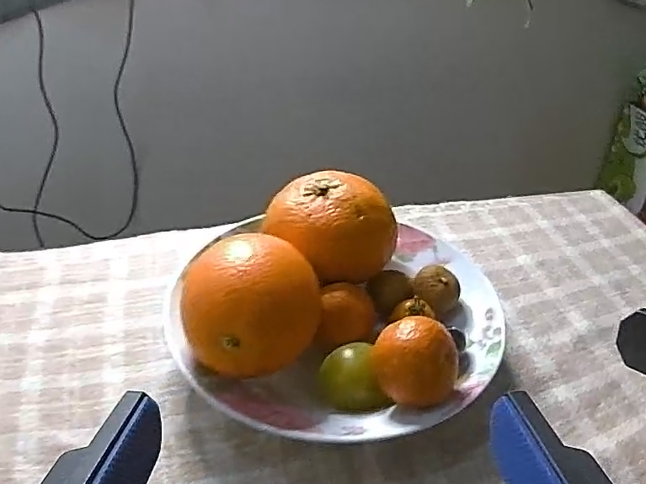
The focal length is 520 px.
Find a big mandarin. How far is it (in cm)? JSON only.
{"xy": [413, 352], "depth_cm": 20.7}
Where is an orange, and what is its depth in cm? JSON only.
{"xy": [249, 290], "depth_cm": 20.7}
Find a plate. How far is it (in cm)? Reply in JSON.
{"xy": [282, 405], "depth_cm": 22.3}
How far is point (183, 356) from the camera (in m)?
0.227
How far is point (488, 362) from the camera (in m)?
0.235
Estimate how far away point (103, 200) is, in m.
0.606
